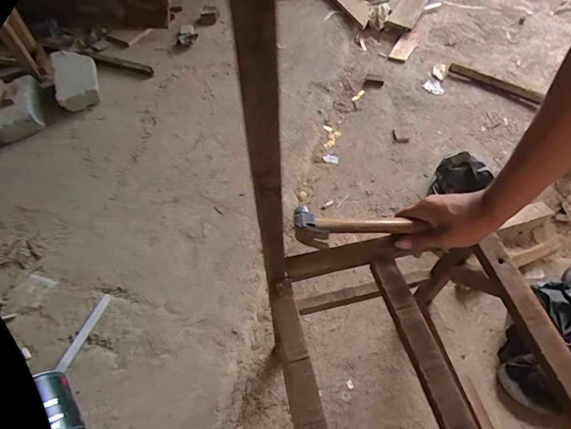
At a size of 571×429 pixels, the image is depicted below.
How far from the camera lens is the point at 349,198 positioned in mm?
1008

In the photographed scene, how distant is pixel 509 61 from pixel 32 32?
171.2cm

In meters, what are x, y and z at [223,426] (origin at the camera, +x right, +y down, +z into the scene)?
(-0.116, 0.399, 0.700)

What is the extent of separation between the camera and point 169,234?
0.907 m

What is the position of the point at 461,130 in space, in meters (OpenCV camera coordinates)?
(0.539, -0.257, 1.139)

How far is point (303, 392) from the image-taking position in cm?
40.3

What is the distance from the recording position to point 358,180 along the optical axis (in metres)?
1.038

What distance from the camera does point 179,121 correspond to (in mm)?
1114

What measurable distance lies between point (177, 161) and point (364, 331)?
2.133 feet

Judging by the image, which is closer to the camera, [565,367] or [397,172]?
[565,367]

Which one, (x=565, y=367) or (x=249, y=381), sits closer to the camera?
(x=565, y=367)

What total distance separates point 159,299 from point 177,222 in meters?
0.199

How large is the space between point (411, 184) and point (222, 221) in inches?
20.58

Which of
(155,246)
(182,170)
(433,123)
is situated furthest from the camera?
(433,123)

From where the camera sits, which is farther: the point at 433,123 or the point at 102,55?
the point at 102,55

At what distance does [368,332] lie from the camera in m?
0.800

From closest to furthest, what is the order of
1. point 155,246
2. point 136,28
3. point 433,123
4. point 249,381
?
point 249,381
point 155,246
point 433,123
point 136,28

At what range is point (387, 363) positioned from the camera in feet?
2.507

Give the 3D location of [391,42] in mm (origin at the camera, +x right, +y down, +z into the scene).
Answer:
(394, -639, 1385)

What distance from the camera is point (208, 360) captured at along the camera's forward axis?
0.737 meters

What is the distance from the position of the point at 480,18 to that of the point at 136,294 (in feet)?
5.243

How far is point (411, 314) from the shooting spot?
0.449 metres

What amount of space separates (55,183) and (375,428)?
968mm
